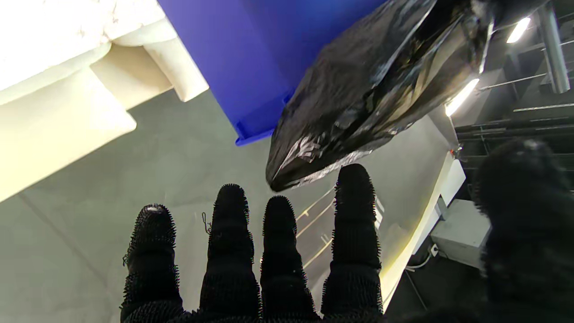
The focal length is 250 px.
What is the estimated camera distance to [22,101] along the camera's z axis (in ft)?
1.441

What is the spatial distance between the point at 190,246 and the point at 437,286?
2715mm

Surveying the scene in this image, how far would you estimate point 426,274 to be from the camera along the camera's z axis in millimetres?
2534

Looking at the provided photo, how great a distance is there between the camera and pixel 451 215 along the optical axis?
247.4 centimetres

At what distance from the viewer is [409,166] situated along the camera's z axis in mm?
1071

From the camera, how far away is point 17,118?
43.4 centimetres

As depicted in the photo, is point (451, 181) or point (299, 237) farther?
point (451, 181)

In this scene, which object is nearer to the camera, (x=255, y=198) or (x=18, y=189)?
(x=18, y=189)

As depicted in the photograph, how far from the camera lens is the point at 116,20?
1.242ft

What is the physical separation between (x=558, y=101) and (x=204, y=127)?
168.13 inches

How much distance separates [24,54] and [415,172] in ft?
4.075

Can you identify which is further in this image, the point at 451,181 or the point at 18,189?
the point at 451,181

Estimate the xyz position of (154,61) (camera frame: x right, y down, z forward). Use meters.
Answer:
(-0.296, -0.240, 0.567)

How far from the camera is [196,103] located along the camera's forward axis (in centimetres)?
61.3

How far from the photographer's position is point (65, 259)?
17.69 inches

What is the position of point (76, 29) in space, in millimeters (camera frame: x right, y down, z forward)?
(-288, -191, 340)

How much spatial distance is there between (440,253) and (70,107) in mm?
3082

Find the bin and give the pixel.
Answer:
(252, 54)
